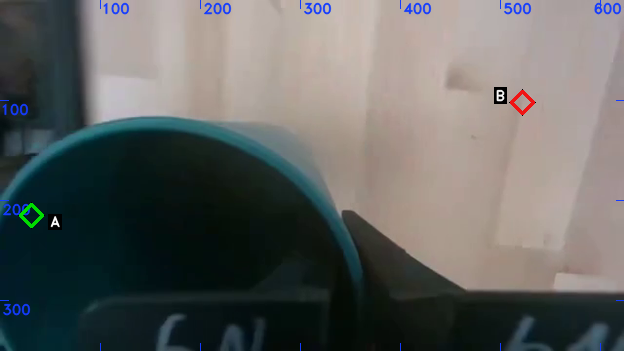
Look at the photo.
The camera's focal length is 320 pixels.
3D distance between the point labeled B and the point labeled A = 241 mm
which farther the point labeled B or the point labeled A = the point labeled B
